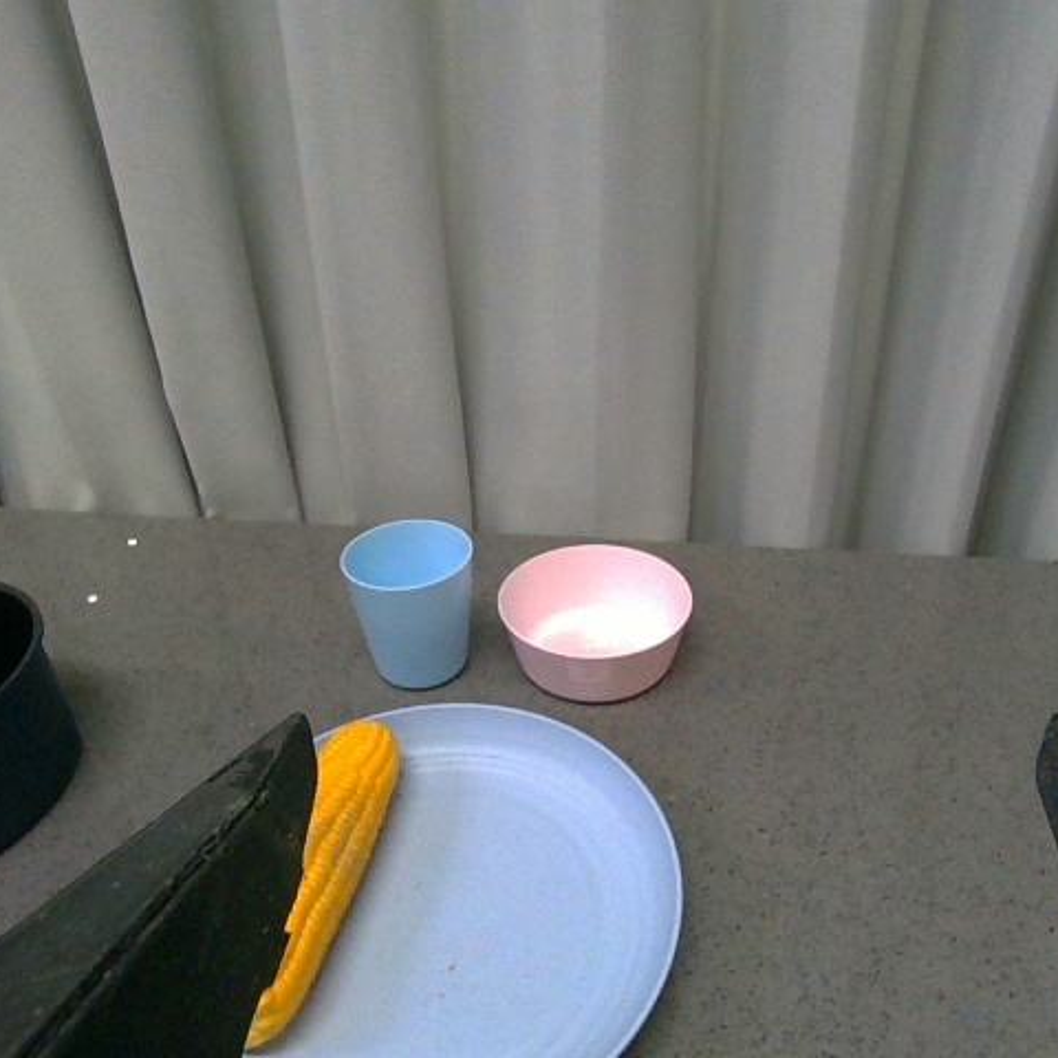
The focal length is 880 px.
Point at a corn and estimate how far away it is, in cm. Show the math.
Position in the image: (358, 761)
Edges: (296, 1010), (369, 721)
Size in pixels = √((369 − 296)² + (1010 − 721)²) = 298 px
True size ≈ 14.0 cm
Distance from the camera = focal length × true size / size in pixels = 880 × 14.0 / 298 = 41.3 cm
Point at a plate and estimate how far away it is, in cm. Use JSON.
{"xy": [510, 926], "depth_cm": 39.1}
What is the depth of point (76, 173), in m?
0.584
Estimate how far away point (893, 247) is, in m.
0.603
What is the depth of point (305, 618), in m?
0.607
